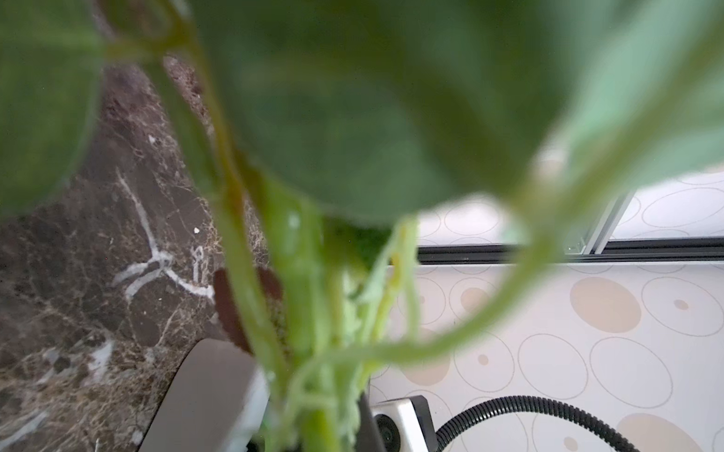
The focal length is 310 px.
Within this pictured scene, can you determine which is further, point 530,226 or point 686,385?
point 686,385

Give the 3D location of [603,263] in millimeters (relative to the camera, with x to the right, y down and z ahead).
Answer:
(479, 68, 695)

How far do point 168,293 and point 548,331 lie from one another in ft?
2.245

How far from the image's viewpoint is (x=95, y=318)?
12.3 cm

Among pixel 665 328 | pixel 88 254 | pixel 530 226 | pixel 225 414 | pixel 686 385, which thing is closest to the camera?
pixel 530 226

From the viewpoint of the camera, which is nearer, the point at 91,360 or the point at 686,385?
the point at 91,360

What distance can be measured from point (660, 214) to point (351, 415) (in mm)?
767

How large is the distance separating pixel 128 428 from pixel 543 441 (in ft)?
2.052

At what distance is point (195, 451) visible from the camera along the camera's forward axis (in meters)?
0.135

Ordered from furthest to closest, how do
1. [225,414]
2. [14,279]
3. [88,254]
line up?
[225,414]
[88,254]
[14,279]

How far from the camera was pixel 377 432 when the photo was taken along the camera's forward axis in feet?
0.240

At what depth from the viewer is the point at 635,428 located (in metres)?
0.550

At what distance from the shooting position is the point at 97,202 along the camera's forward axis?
0.125 m

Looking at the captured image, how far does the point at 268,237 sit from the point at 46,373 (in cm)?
11.9

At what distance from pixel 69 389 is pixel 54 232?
0.058m

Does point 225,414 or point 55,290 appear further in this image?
point 225,414

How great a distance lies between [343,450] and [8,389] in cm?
11.9

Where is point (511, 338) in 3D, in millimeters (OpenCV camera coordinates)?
(282, 202, 654)

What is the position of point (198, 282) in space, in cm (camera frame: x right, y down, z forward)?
(-10.0, 3.2, 18.3)

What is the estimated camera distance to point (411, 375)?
25.54 inches

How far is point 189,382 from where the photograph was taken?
16.0 cm

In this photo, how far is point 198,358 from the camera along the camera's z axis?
0.556ft

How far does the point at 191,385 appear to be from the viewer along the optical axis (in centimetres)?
15.8
